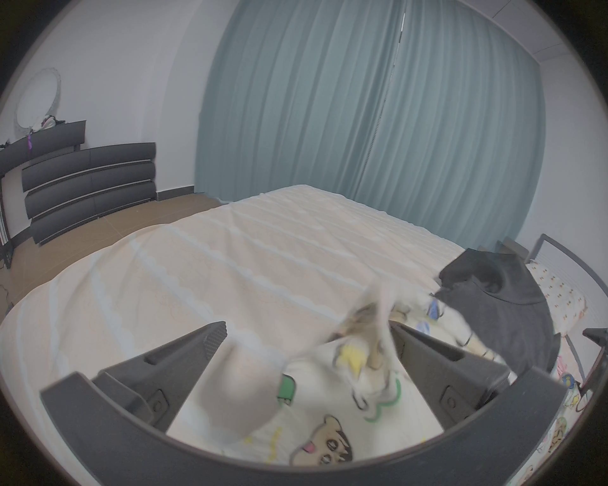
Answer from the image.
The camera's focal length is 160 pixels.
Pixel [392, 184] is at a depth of 107.3 cm.
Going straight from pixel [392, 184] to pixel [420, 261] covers 91.6 cm.
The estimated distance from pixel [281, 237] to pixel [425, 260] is 38.3 cm.
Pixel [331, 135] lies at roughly 106.6 cm from the camera.
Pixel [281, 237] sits 30.9 cm from the camera.
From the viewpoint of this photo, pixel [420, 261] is 36.9 cm away.
